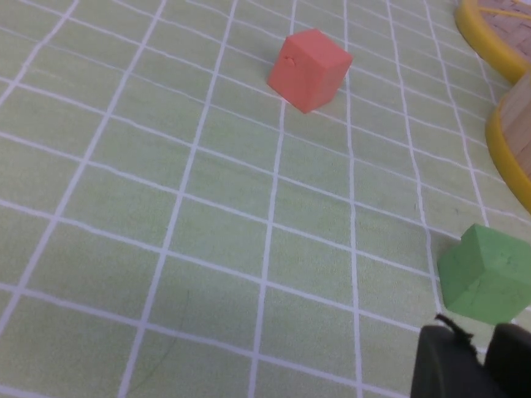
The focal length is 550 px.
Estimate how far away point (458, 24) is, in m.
0.58
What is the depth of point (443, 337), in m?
0.11
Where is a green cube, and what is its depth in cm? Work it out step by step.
Pixel: (490, 273)
Edge pixels: (474, 319), (506, 234)
Span in the image = sqrt((506 - 474)^2 + (319 - 234)^2) = 91 px
Actual span: about 4.8 cm
Distance = focal length * actual span / span in the image = 550 * 4.8 / 91 = 29.0 cm
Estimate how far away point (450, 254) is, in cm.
30.5
